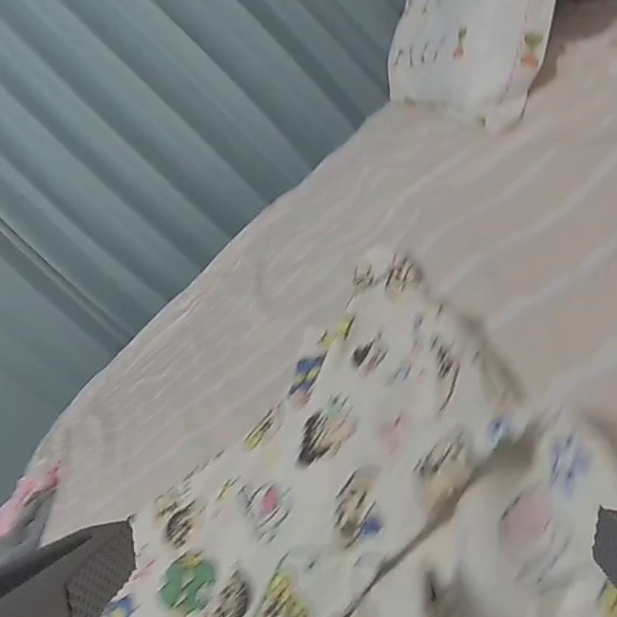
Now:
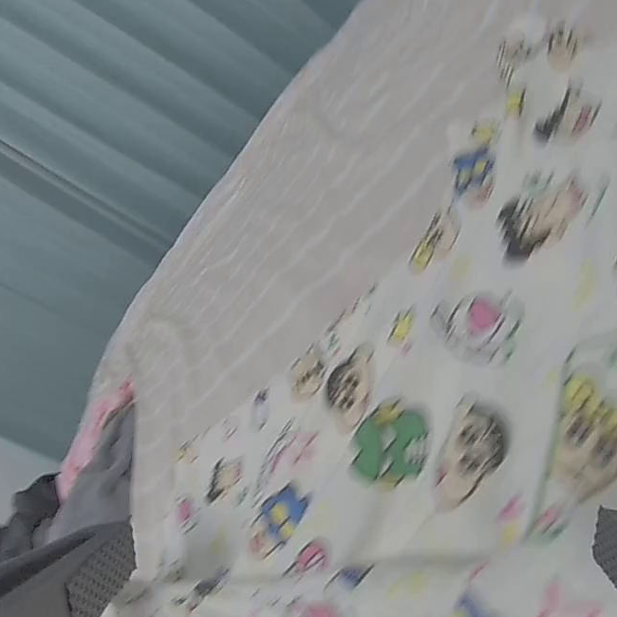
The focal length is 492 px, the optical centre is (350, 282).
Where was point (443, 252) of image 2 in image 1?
[266, 439]
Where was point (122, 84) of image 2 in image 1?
[113, 184]
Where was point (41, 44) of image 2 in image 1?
[47, 132]
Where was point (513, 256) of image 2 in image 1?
[302, 460]
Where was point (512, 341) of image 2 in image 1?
[276, 529]
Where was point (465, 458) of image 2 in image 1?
[219, 608]
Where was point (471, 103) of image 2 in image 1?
[337, 307]
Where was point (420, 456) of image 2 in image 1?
[206, 597]
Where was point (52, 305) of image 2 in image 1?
[11, 371]
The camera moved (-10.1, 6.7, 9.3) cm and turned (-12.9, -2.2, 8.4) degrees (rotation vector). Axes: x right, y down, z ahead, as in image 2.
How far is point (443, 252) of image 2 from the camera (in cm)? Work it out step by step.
Match in image 1: (266, 439)
Lens distortion: small
Corrected for the turn = (266, 439) rotated by (12.9, 2.2, -8.4) degrees = (303, 332)
Parallax in x = 303 - 443 = -140 px
Pixels from centre = 303 - 350 = -47 px
Depth = (focal length × move right - pixels from centre × move ahead) / parallax = (492 × (-10.1) - (-47) × 9.3) / (-140) = (-4969.2 - (-437.1)) / (-140) = -4532.1 / (-140) = 32.4 cm
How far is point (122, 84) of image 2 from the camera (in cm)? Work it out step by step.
Match in image 1: (113, 184)
Lens distortion: too large to triangulate
Estimated depth ≈ 143.5 cm
